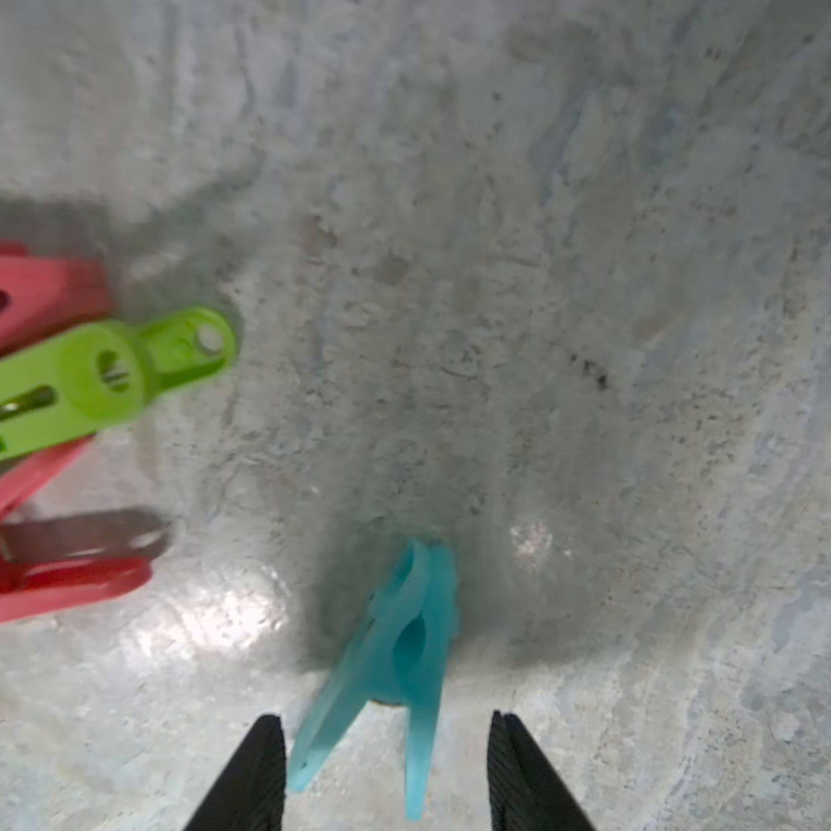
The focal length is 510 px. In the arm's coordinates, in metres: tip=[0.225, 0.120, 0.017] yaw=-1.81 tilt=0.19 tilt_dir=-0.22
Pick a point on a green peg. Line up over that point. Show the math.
Green peg: pixel (52, 397)
Going straight down, the gripper lands at: (373, 726)
Offset right in the image ≈ -0.047 m
Offset up in the image ≈ 0.062 m
Image right, in the arm's axes = (cos(yaw), sin(yaw)) = (cos(-1.81), sin(-1.81)) = (-0.237, -0.972)
Image up, in the arm's axes = (-sin(yaw), cos(yaw)) = (0.972, -0.237)
Move = offset right × image right + offset up × image up = -0.047 × (-0.237, -0.972) + 0.062 × (0.972, -0.237) = (0.071, 0.031) m
New position = tip + move = (0.225, 0.120) + (0.071, 0.031) = (0.296, 0.151) m
Distance to move = √(0.071² + 0.031²) = 0.077 m
Lined up already (within 0.02 m)? 0.077 ≥ 0.02, so no
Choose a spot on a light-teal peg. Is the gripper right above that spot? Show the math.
Light-teal peg: pixel (412, 626)
Going straight down, the gripper lands at: (373, 726)
Offset right in the image ≈ 0.007 m
Offset up in the image ≈ 0.019 m
Image right, in the arm's axes = (cos(yaw), sin(yaw)) = (cos(-1.81), sin(-1.81)) = (-0.237, -0.972)
Image up, in the arm's axes = (-sin(yaw), cos(yaw)) = (0.972, -0.237)
Move = offset right × image right + offset up × image up = 0.007 × (-0.237, -0.972) + 0.019 × (0.972, -0.237) = (0.017, -0.011) m
New position = tip + move = (0.225, 0.120) + (0.017, -0.011) = (0.242, 0.109) m
Distance to move = √(0.017² + (-0.011)²) = 0.02025 m
Lined up (within 0.02 m)? 0.02025 ≥ 0.02, so no
